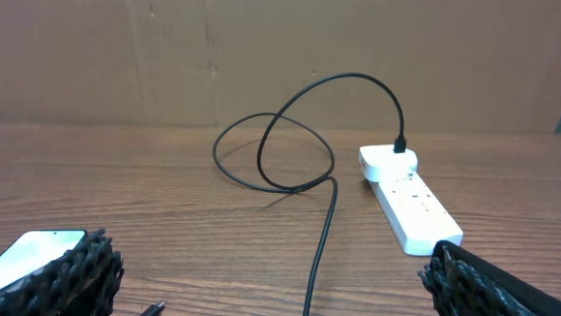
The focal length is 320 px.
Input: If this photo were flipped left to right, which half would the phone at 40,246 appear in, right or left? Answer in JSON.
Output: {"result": "right"}
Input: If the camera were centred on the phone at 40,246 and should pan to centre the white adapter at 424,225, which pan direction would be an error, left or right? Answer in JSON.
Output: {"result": "left"}
